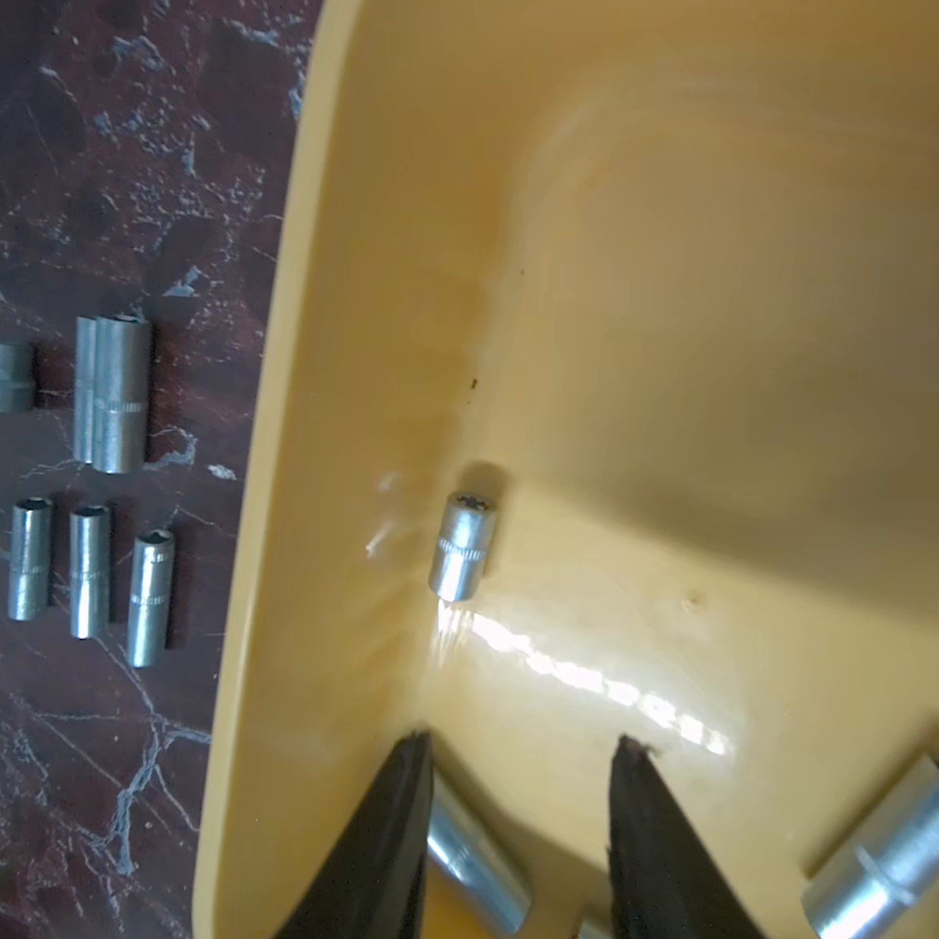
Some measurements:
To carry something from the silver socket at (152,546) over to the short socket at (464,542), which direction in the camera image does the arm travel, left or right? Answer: right
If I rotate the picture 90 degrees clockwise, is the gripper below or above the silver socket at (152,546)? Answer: below
